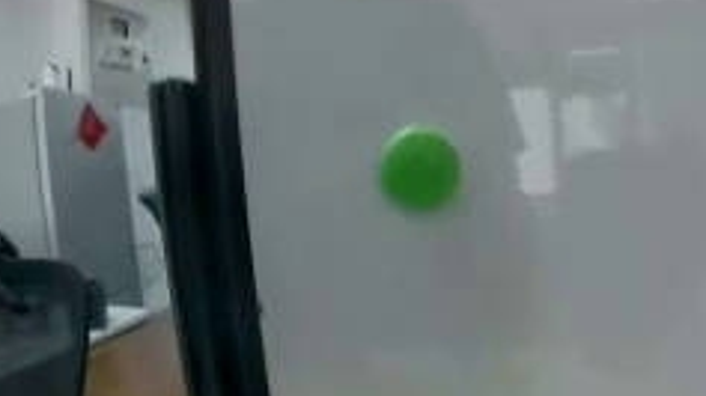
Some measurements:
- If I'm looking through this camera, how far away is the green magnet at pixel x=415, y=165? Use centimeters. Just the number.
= 19.5
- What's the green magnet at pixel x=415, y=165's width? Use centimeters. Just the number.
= 3.5
